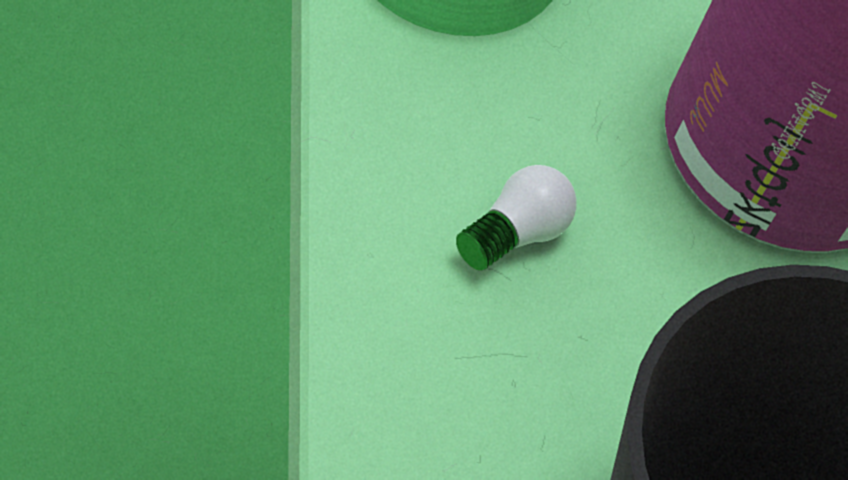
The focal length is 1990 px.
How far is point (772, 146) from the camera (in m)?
0.507
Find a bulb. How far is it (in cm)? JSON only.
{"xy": [520, 216], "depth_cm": 51.6}
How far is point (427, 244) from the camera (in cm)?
52.6
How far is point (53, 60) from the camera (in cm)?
154.1
